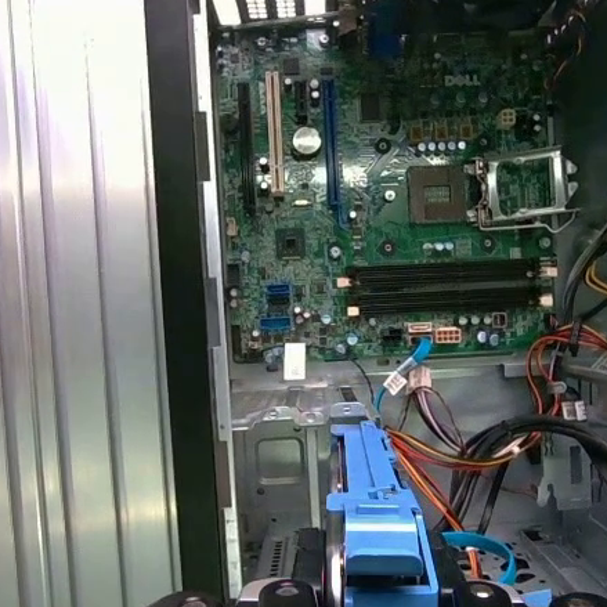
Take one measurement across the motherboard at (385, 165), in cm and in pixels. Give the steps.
Physical size ≈ 22.9 cm
Edges: (380, 41), (395, 355)
Apparent size = √((395 - 380)² + (355 - 41)²) = 314 px
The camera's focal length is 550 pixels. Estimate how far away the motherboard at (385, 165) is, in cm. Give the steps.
Depth = focal length · physical size / apparent size = 550 · 22.9 / 314 = 40.1 cm
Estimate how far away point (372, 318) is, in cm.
39.7
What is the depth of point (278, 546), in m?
0.397
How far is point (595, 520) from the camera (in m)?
0.370
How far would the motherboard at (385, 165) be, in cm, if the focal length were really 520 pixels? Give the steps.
Depth = focal length · physical size / apparent size = 520 · 22.9 / 314 = 37.9 cm
